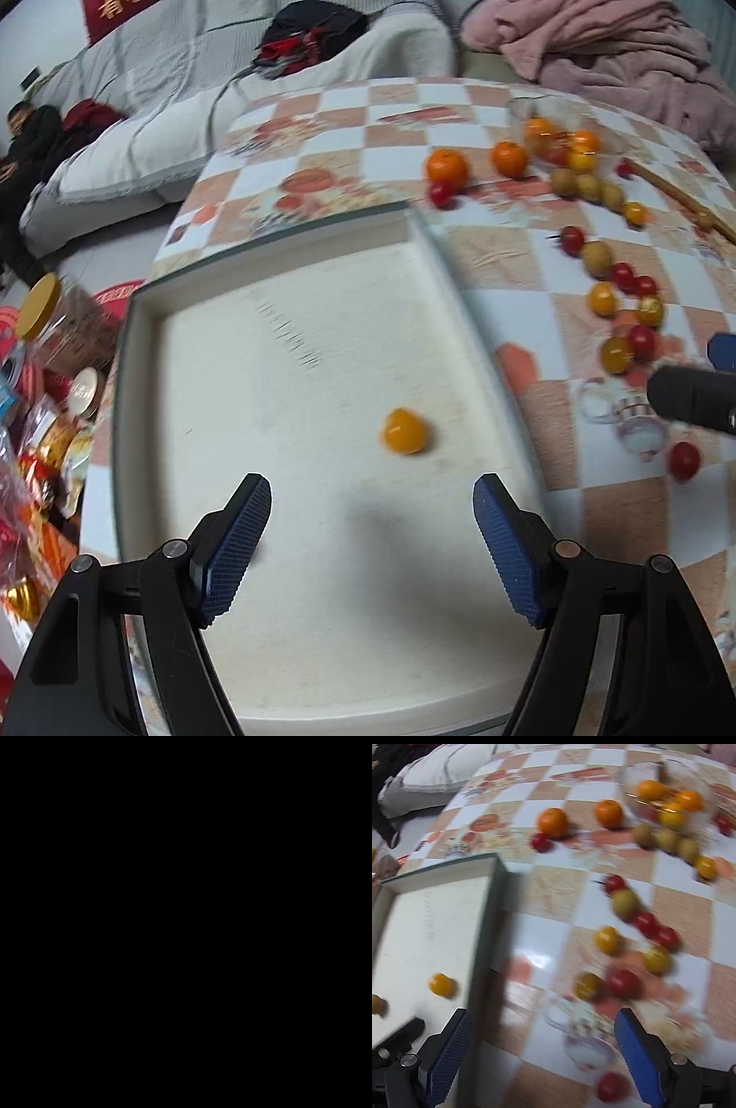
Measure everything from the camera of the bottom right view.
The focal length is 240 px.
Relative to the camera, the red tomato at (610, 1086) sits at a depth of thirteen centimetres.
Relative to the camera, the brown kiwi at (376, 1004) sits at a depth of twenty-one centimetres.
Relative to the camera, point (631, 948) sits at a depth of nineteen centimetres.
